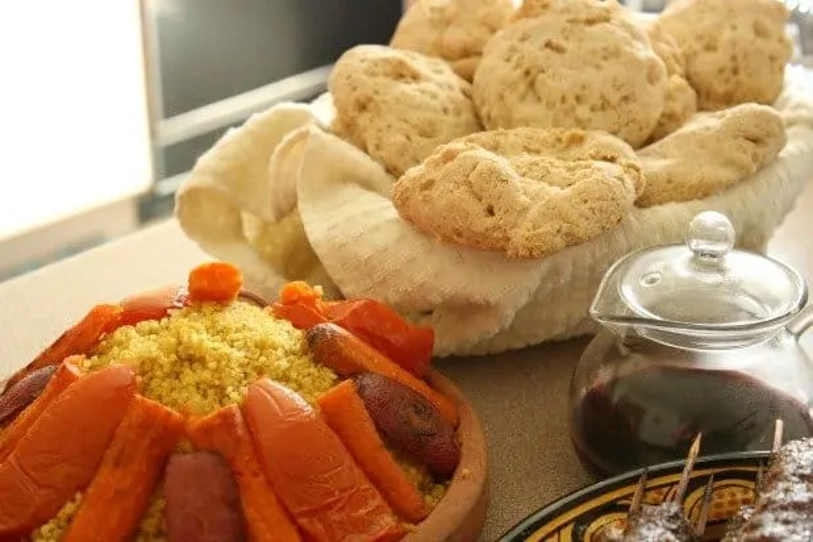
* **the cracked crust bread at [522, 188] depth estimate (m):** 0.76
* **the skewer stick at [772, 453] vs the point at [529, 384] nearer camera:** skewer stick at [772, 453]
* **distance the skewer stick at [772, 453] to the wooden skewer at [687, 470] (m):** 0.04
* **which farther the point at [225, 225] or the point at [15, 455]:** point at [225, 225]
